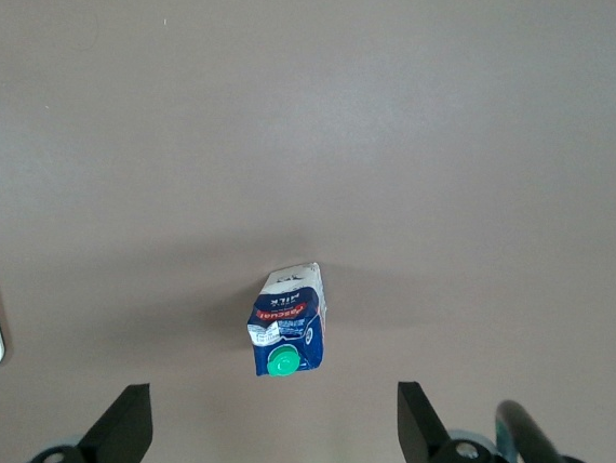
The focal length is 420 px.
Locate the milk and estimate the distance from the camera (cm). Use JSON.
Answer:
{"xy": [290, 333], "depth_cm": 42.9}

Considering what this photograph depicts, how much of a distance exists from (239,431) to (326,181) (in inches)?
16.54

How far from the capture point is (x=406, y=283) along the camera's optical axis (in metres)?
0.63

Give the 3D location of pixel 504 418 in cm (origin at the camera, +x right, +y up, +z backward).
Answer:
(27.5, -26.2, -58.2)

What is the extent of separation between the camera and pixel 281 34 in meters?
0.58

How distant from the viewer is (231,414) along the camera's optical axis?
0.66 meters

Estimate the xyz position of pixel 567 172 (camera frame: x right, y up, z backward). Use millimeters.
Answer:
(379, 86, -612)

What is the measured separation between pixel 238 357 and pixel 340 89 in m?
0.43

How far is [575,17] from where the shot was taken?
0.58 m

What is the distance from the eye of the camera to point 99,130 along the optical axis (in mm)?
592

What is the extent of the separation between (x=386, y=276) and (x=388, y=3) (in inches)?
15.06

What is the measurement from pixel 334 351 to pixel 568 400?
387mm

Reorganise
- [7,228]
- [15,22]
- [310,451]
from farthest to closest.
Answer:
[310,451]
[7,228]
[15,22]

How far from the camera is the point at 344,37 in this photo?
0.58 metres

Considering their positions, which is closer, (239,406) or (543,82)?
(543,82)

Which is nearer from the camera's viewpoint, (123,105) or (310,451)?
(123,105)

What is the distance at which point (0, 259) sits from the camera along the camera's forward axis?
24.20 inches

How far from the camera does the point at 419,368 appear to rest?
2.138 ft
